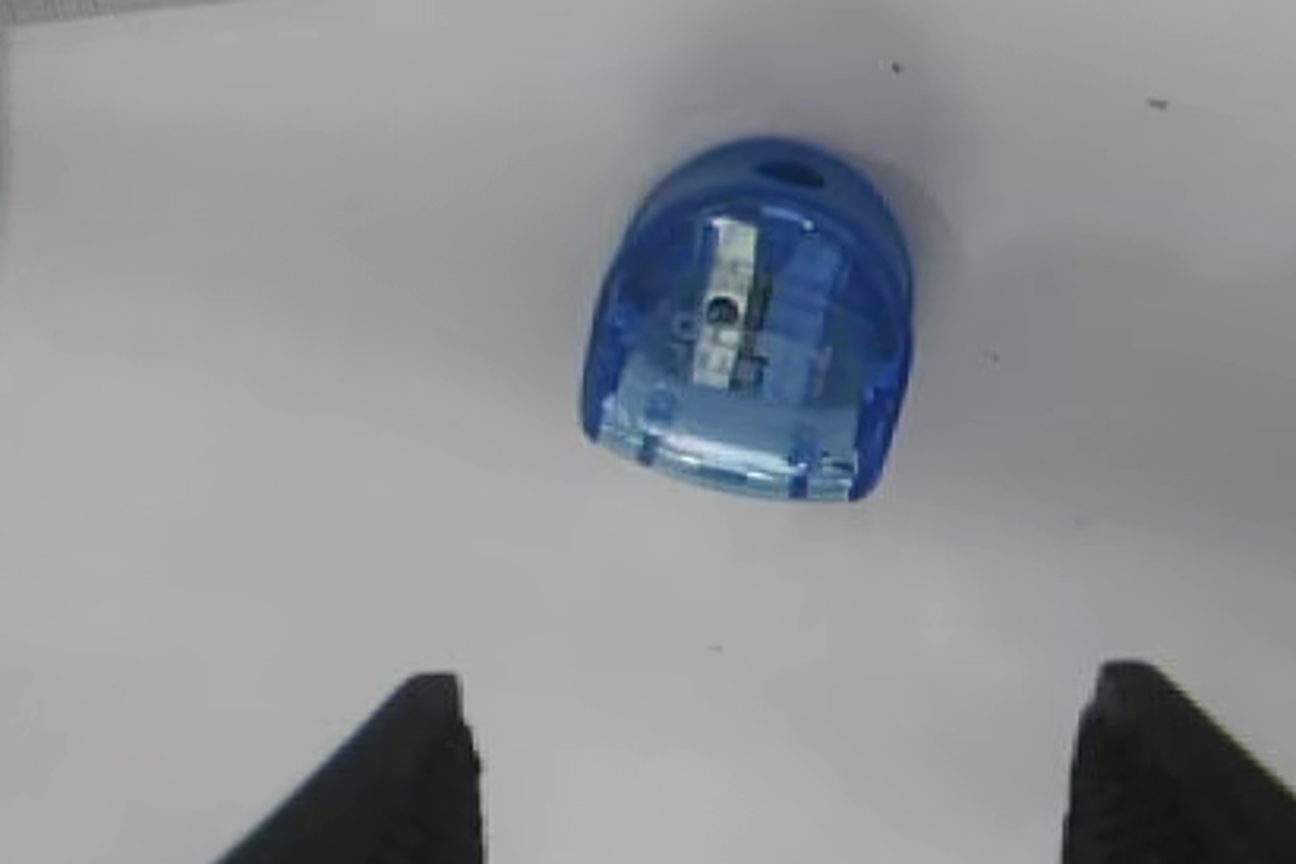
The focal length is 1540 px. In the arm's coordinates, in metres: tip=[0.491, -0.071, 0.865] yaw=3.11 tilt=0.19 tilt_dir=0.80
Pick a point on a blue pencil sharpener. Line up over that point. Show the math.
Blue pencil sharpener: pixel (748, 367)
Where the gripper would land: (821, 354)
Gap right in the picture ≈ -0.008 m
Gap up in the picture ≈ -0.002 m
Picture right, in the arm's axes = (cos(yaw), sin(yaw)) = (cos(3.11), sin(3.11)) = (-1.000, 0.032)
Picture up, in the arm's axes = (-sin(yaw), cos(yaw)) = (-0.032, -1.000)
Move = gap right × picture right + gap up × picture up = -0.008 × (-1.000, 0.032) + (-0.002) × (-0.032, -1.000) = (0.008, 0.002) m
New position = tip + move = (0.491, -0.071) + (0.008, 0.002) = (0.499, -0.069) m
Distance to move = √(0.008² + 0.002²) = 0.008 m
Lined up to begin with (within 0.02 m)? 0.008 < 0.02, so yes
